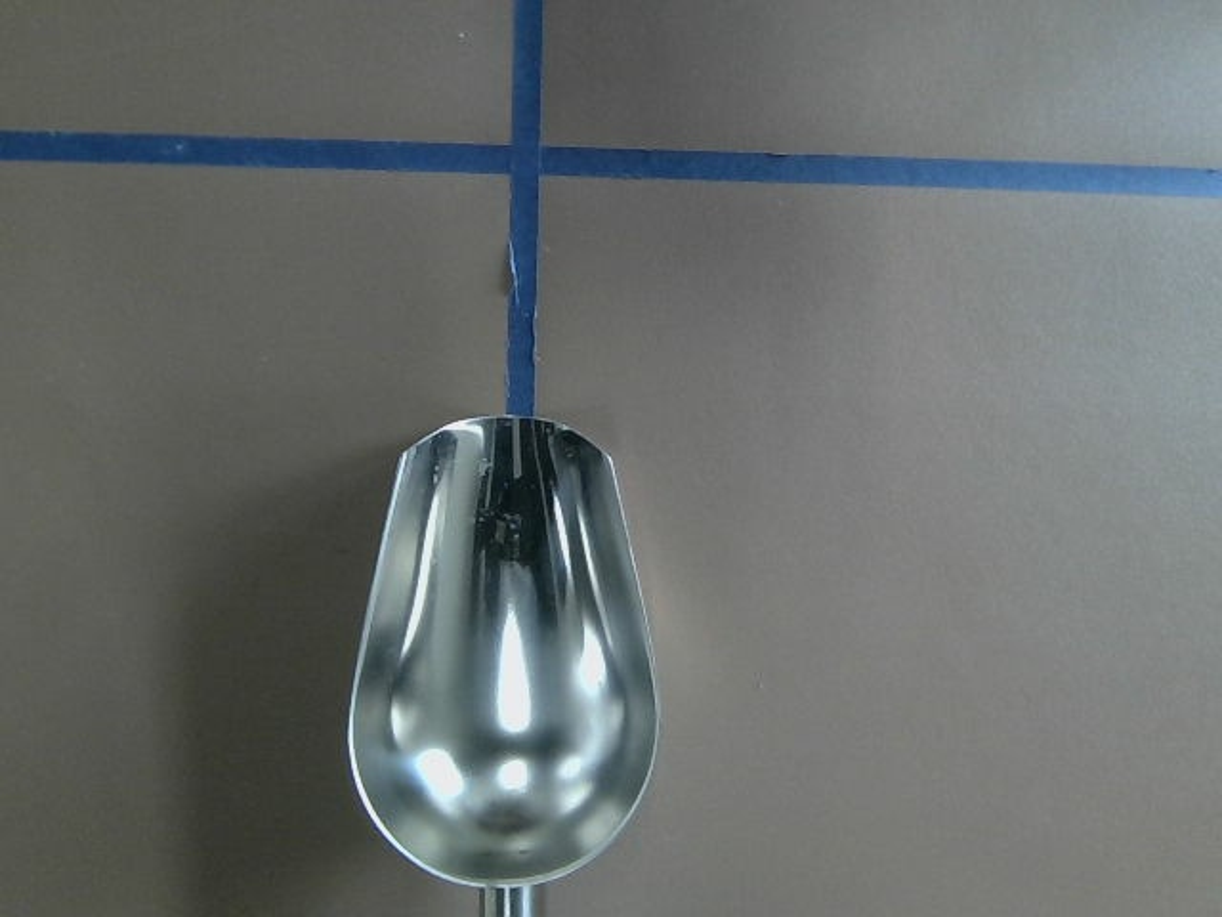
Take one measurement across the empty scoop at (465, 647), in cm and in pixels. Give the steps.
True size ≈ 9.6 cm
Opposite edges: (361, 634), (653, 672)
Apparent size = √((653 - 361)² + (672 - 634)²) = 294 px
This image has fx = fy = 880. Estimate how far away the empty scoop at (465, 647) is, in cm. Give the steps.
Depth = focal length · true size / apparent size = 880 · 9.6 / 294 = 28.7 cm
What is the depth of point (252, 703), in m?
0.316
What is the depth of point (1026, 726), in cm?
32.8
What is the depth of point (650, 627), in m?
0.320
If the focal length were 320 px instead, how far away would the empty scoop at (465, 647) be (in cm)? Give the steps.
Depth = focal length · true size / apparent size = 320 · 9.6 / 294 = 10.4 cm
